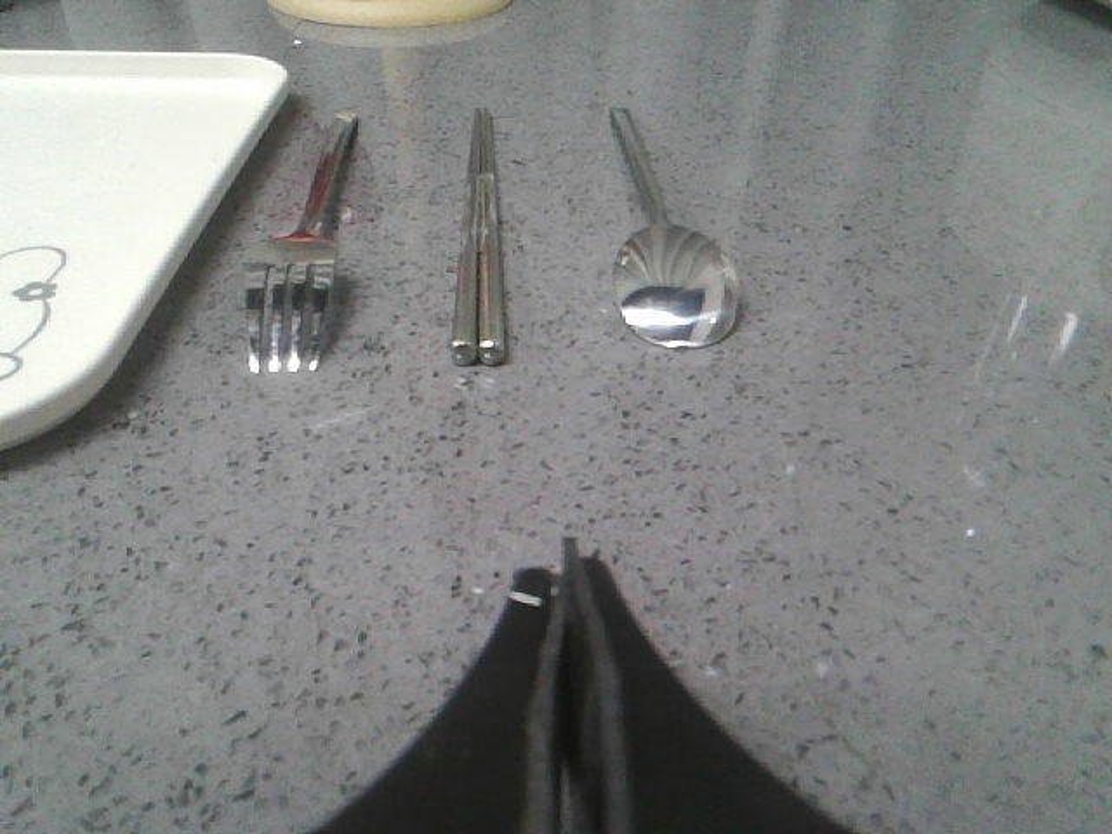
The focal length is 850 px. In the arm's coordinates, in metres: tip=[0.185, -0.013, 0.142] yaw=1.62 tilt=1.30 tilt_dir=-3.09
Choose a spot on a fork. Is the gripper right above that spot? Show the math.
Fork: pixel (291, 270)
Spot straight below the gripper: (578, 779)
Error right in the picture ≈ -0.076 m
Error up in the picture ≈ 0.140 m
Picture right, in the arm's axes = (cos(yaw), sin(yaw)) = (cos(1.62), sin(1.62)) = (-0.049, 0.999)
Picture up, in the arm's axes = (-sin(yaw), cos(yaw)) = (-0.999, -0.049)
Move = error right · picture right + error up · picture up = -0.076 · (-0.049, 0.999) + 0.140 · (-0.999, -0.049) = (-0.136, -0.083) m
Target = tip + move = (0.185, -0.013) + (-0.136, -0.083) = (0.049, -0.096) m
Length of the move = √((-0.136)² + (-0.083)²) = 0.159 m
Lined up (within 0.02 m)? 0.159 ≥ 0.02, so no
